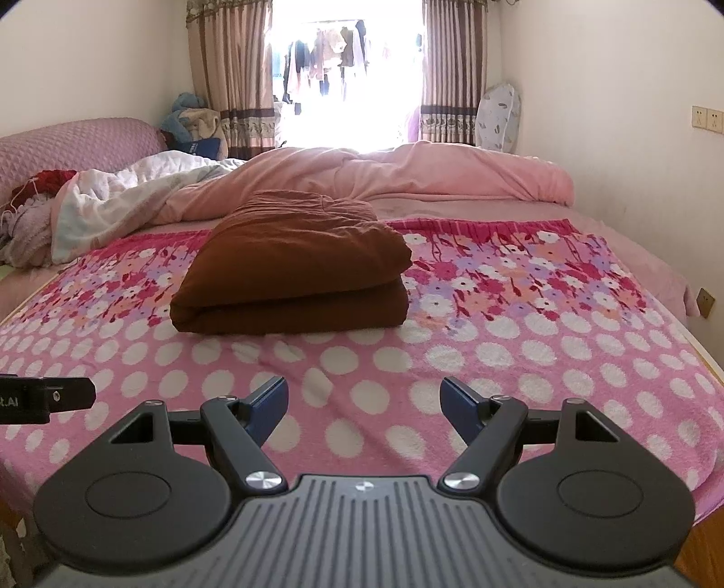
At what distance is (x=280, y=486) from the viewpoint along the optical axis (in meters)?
0.056

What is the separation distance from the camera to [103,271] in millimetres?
576

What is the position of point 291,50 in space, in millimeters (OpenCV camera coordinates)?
(-712, -2464, 2484)

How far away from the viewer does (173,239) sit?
0.722 metres

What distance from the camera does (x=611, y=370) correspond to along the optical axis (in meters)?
0.311

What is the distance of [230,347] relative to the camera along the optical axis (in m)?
0.369

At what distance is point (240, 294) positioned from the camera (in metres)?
0.357

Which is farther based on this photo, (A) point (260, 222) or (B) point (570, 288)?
(B) point (570, 288)

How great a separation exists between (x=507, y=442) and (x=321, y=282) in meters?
0.307

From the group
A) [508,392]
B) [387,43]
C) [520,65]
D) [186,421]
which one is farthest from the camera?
[387,43]

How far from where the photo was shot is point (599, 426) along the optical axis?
0.230ft

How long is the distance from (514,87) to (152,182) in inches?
101.26

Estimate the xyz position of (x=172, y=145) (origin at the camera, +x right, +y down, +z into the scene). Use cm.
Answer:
(-146.2, -122.1, 203.1)

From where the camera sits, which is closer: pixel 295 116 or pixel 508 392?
pixel 508 392

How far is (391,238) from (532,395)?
0.220 metres

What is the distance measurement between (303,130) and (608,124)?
2.683m

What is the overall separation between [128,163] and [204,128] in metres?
0.875

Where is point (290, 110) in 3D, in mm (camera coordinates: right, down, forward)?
(-705, -1850, 2722)

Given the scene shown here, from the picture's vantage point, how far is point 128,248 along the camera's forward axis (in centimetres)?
67.1

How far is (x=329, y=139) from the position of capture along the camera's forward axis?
9.802ft

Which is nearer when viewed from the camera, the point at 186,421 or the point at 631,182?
the point at 186,421

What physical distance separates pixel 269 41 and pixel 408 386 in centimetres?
278.7

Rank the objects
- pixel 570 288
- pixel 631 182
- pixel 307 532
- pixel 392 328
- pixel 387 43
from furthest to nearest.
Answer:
1. pixel 387 43
2. pixel 631 182
3. pixel 570 288
4. pixel 392 328
5. pixel 307 532
